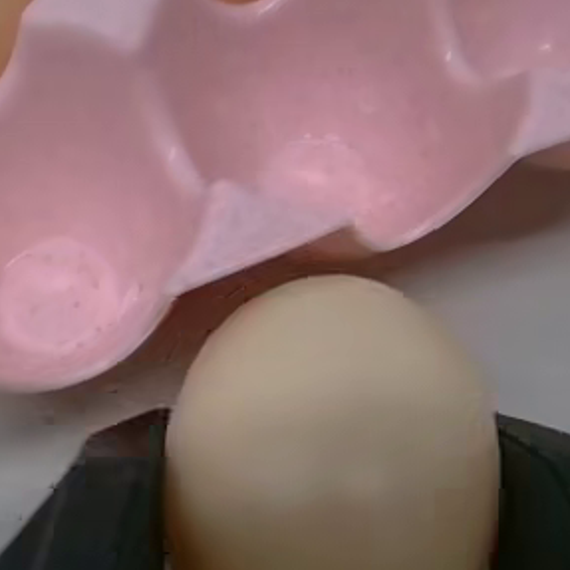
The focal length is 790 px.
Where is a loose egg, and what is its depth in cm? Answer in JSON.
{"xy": [328, 481], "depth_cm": 7.8}
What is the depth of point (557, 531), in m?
0.07
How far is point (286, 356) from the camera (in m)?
0.08
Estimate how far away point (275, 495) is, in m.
0.08
